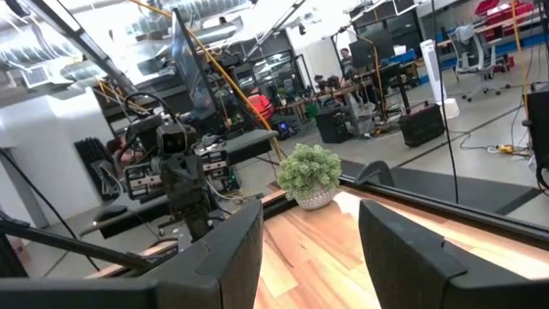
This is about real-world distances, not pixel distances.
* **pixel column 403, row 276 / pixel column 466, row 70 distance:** 558 cm.
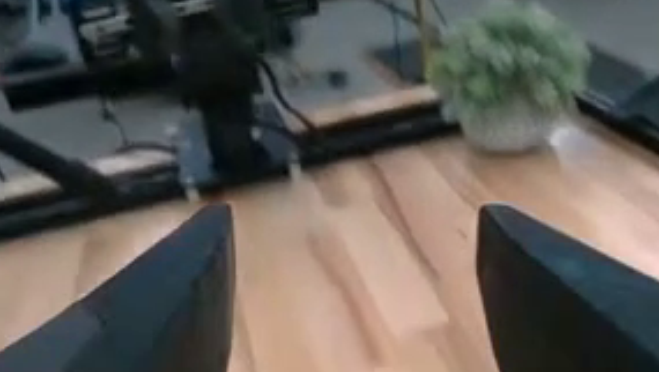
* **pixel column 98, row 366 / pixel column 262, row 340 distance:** 48 cm.
